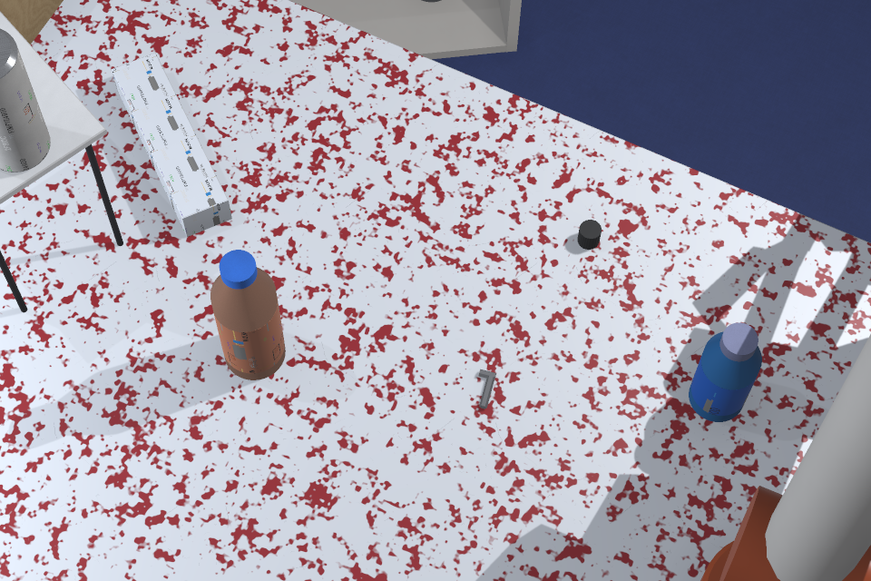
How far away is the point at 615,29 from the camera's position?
8.652 feet

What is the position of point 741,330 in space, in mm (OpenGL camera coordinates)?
(256, -34, -1366)

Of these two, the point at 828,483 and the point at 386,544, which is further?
the point at 386,544

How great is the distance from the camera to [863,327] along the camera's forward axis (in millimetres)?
1504

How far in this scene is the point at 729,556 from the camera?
1.284 metres

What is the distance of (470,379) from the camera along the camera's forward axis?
147.5 centimetres

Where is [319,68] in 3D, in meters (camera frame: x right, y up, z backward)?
(-0.115, 0.221, -1.627)

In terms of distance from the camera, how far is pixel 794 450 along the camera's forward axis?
4.748 feet

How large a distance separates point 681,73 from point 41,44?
1.248m

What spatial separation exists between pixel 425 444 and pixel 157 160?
372 mm

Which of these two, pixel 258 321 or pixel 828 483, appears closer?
pixel 828 483

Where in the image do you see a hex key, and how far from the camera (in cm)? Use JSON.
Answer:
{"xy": [487, 387], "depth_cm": 146.5}

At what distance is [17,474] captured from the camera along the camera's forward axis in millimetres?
1428

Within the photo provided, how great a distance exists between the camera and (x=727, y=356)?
53.85 inches

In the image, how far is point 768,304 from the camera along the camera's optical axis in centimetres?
151.3

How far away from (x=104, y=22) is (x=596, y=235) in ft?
1.795

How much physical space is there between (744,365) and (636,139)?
3.959ft

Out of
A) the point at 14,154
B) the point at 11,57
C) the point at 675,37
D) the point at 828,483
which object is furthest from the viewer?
the point at 675,37
